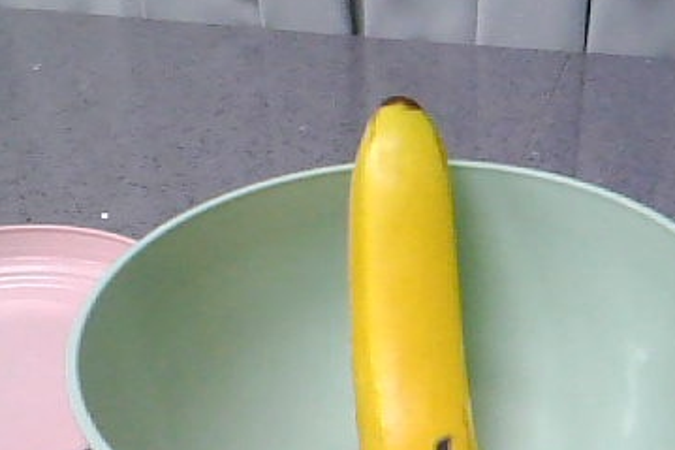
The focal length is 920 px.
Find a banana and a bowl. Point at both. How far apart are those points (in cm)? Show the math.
Banana: pixel (407, 313), depth ≈ 31.4 cm
Bowl: pixel (615, 341), depth ≈ 33.8 cm
Difference in the image plane ≈ 7.7 cm
Depth difference = 33.8 - 31.4 = 2.4 cm
Total distance = sqrt(difference in the image plane^2 + depth difference^2) = sqrt(7.7^2 + 2.4^2) = 8.1 cm
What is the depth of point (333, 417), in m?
0.361
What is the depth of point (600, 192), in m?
0.338
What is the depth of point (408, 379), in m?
0.303
